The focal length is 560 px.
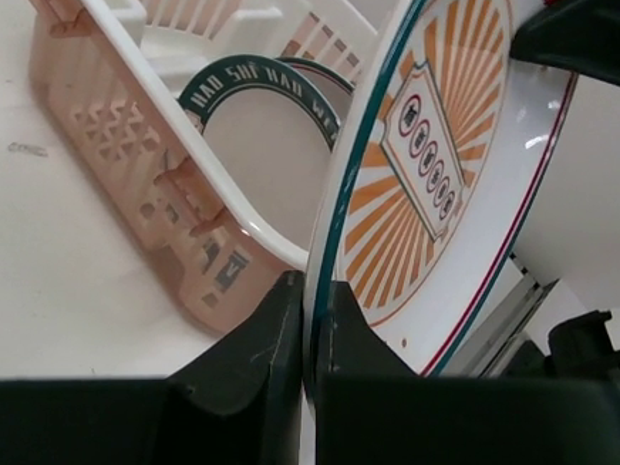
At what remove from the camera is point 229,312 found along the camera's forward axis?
0.440 meters

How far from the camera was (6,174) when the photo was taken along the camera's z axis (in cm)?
46.2

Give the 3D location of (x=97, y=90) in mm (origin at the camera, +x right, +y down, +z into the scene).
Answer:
(-162, -109, 433)

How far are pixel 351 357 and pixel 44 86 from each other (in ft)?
1.636

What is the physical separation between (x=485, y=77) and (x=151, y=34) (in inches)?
20.04

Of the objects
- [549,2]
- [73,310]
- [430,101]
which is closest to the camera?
[430,101]

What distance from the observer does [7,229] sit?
0.437m

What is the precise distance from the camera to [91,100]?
44.7 cm

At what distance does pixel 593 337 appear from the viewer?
549mm

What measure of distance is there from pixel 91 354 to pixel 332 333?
0.365 m

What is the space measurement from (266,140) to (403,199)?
26.9cm

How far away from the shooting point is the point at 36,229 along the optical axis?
1.478 feet

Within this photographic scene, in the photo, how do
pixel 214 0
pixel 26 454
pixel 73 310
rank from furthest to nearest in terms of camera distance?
pixel 214 0 → pixel 73 310 → pixel 26 454

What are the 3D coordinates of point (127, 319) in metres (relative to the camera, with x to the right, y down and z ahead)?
(-0.144, 0.068, 0.449)

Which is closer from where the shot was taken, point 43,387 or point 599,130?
point 43,387

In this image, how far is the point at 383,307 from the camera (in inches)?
8.14

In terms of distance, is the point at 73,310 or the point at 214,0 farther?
the point at 214,0

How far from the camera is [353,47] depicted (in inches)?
24.49

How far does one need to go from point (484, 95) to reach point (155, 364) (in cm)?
33.6

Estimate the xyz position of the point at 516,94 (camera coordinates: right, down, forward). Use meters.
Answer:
(0.087, -0.058, 0.230)

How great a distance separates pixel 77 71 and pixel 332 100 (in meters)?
0.203

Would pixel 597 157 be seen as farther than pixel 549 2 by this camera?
Yes

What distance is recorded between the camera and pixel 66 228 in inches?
18.34
